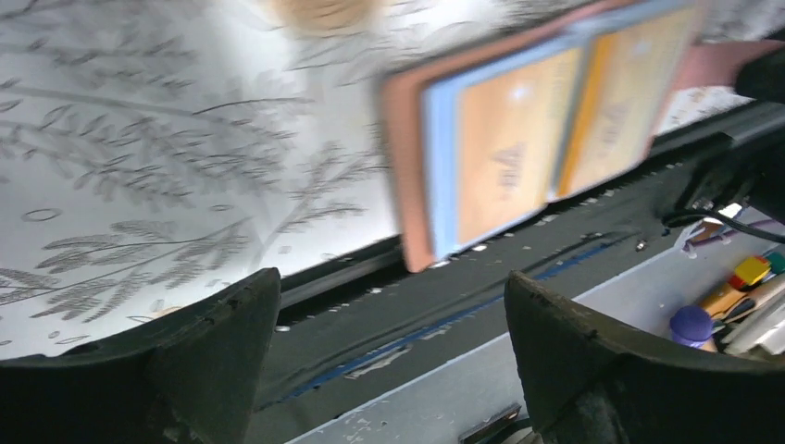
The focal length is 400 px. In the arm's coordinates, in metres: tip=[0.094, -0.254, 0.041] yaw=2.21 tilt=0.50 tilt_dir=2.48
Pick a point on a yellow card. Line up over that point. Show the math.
Yellow card: at (514, 106)
Going straight down, the gripper lands at: (354, 223)
Offset right in the image ≈ 0.065 m
Offset up in the image ≈ 0.044 m
Image right, in the arm's axes = (cos(yaw), sin(yaw)) = (cos(2.21), sin(2.21)) = (-0.597, 0.803)
Image up, in the arm's axes = (-sin(yaw), cos(yaw)) = (-0.803, -0.597)
Move = offset right × image right + offset up × image up = 0.065 × (-0.597, 0.803) + 0.044 × (-0.803, -0.597) = (-0.074, 0.026) m
New position = tip + move = (0.094, -0.254) + (-0.074, 0.026) = (0.020, -0.228) m
Length of the move = √((-0.074)² + 0.026²) = 0.078 m
Lined up before moving (within 0.02 m)? 0.078 ≥ 0.02, so no
